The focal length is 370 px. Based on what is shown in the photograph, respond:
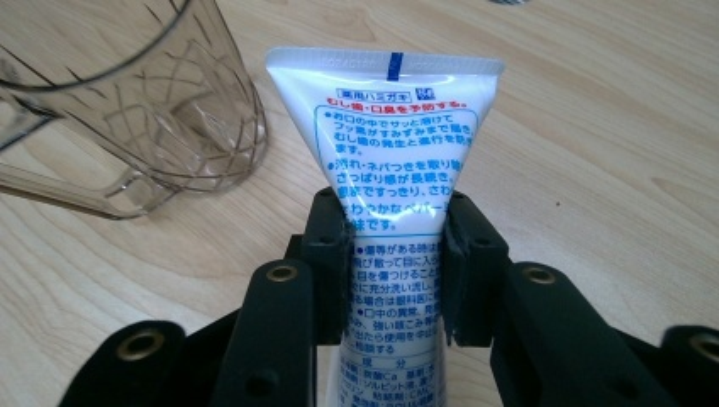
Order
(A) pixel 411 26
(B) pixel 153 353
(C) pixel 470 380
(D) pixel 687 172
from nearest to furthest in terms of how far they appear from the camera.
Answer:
(B) pixel 153 353 → (C) pixel 470 380 → (D) pixel 687 172 → (A) pixel 411 26

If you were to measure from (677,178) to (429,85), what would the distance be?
180mm

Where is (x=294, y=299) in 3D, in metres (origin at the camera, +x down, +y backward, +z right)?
(0.017, -0.064, -0.011)

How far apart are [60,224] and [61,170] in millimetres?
33

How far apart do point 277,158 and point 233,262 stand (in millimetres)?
61

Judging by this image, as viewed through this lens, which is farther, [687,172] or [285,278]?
[687,172]

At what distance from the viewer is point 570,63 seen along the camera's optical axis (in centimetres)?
21.6

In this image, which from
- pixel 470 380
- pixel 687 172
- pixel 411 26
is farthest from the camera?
pixel 411 26

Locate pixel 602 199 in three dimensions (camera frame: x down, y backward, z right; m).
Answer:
(-0.002, -0.188, 0.125)

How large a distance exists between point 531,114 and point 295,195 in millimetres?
139

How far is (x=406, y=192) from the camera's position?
86 millimetres

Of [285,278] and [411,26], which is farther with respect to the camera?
[411,26]

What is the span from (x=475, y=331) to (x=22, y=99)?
0.147 m

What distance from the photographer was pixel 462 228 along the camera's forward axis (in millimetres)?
82

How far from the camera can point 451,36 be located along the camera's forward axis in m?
0.227

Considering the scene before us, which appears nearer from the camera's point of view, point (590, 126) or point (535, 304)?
point (535, 304)

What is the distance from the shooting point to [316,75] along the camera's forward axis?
87 millimetres

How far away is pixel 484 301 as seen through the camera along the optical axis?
77mm

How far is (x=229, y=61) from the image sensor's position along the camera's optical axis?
14.2cm

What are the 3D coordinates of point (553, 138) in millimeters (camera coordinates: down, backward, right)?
(-36, -201, 107)

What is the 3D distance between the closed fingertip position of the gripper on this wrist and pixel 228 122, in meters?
0.087

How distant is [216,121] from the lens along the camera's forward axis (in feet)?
0.488

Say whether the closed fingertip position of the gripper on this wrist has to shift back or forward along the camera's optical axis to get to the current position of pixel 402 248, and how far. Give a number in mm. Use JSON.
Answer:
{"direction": "back", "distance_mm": 28}

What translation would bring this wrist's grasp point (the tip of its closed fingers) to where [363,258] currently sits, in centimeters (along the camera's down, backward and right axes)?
(0.6, 2.7, -0.8)

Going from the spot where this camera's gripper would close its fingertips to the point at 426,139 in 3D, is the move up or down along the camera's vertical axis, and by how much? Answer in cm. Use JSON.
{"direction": "up", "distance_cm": 2.1}

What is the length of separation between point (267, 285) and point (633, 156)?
0.691 ft

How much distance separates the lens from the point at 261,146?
7.71 inches
